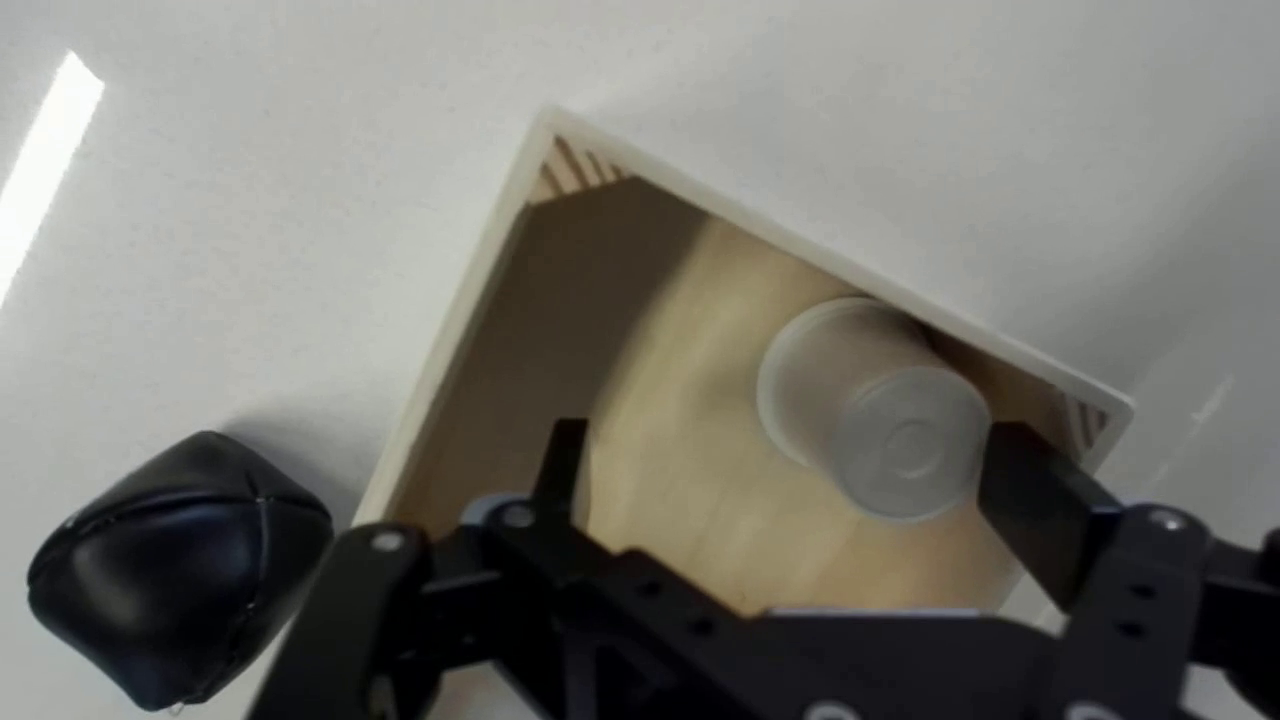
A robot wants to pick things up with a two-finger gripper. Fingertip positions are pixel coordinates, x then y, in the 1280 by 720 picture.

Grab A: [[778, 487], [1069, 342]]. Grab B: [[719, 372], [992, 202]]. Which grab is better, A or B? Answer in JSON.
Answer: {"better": "A", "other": "slips"}

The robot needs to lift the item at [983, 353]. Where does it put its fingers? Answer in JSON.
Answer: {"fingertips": [[820, 521], [1012, 290]]}

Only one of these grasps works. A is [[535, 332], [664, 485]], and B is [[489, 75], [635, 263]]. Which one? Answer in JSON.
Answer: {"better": "B", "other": "misses"}

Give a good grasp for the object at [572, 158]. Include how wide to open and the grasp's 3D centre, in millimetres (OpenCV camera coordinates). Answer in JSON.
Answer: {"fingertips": [[556, 87], [581, 238]], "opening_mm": 31, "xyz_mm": [-16, -42, 156]}

